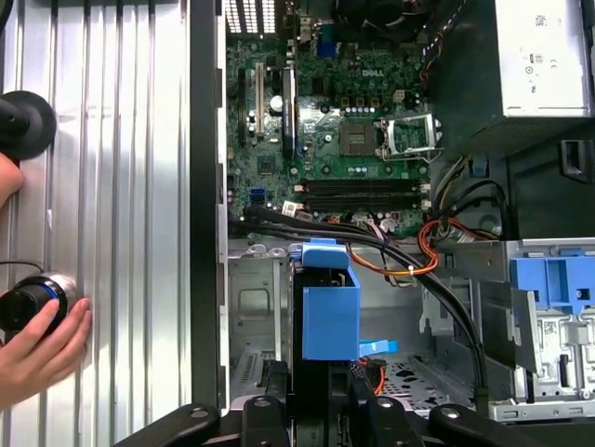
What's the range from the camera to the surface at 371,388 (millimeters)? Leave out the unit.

122

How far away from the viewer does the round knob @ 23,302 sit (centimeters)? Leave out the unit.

37.9

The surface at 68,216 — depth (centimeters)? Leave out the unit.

43.8

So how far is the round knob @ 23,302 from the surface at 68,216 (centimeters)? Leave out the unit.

10.9

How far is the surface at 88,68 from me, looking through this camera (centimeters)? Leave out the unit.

45.0

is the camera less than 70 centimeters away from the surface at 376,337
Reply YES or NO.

YES

